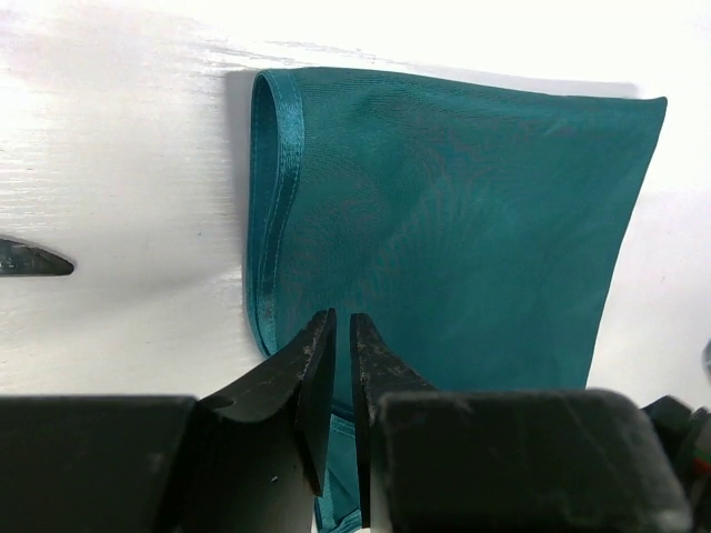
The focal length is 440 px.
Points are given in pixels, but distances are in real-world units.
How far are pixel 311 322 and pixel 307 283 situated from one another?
58mm

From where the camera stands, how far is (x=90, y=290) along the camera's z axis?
14.7 centimetres

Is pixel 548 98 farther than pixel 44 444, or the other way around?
pixel 548 98

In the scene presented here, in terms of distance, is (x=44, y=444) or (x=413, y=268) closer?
(x=44, y=444)

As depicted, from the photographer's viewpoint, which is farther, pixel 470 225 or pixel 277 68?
pixel 470 225

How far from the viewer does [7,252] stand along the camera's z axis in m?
0.132

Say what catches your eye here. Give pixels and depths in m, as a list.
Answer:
- napkin (444,211): 0.208 m

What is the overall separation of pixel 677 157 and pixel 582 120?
0.131 m

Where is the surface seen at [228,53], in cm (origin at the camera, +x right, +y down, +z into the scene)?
(-4.3, -7.2, 14.2)

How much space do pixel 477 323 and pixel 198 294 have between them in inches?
6.26

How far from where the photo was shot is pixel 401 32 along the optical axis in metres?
0.169

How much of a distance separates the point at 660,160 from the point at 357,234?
241 millimetres

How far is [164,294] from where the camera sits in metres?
0.161

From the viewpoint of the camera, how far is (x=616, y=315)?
0.342 metres

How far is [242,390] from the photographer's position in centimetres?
8.0

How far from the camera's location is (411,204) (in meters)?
0.196

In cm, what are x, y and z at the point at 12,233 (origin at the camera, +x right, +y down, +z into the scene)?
(-10.5, -1.2, 13.1)

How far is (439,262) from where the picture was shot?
221 mm
